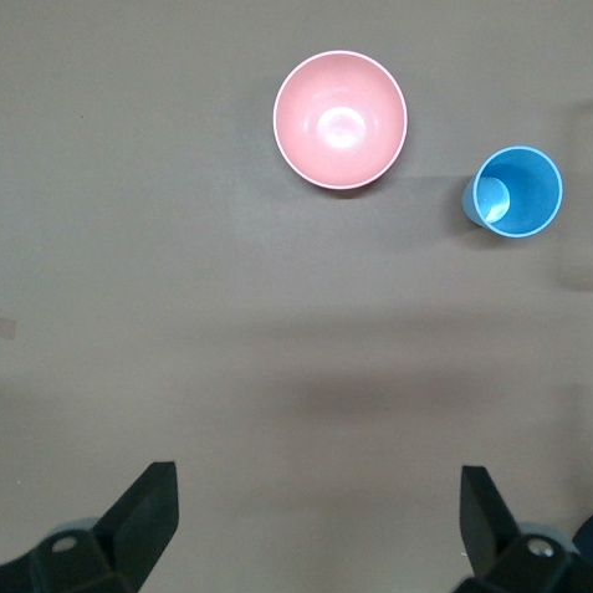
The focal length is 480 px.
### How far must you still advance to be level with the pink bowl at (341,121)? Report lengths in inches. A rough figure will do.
Around 15 inches

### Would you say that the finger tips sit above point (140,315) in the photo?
No

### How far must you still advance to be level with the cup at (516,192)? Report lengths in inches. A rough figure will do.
Around 15 inches

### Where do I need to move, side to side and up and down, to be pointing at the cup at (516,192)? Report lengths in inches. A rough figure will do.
Right: 8 inches / up: 5 inches

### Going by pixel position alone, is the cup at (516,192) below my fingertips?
No

